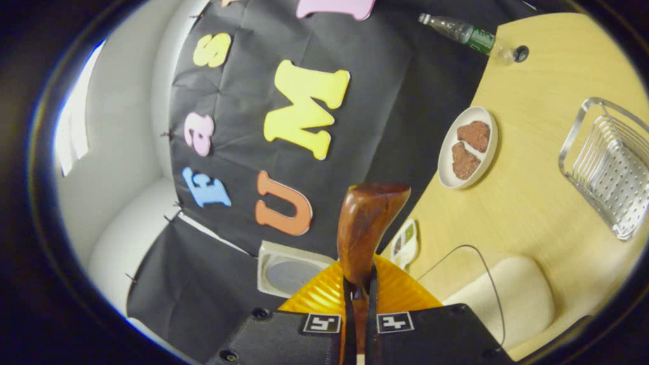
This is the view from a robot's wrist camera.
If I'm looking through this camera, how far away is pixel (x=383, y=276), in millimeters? 105 millimeters, roughly.
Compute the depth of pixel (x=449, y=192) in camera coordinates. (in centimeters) I'd estimate 41.7 centimeters.
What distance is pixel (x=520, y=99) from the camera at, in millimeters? 204 millimeters.
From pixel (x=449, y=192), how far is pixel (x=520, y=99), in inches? I get 11.8 inches.
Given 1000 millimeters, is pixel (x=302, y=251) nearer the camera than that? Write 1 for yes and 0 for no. 1
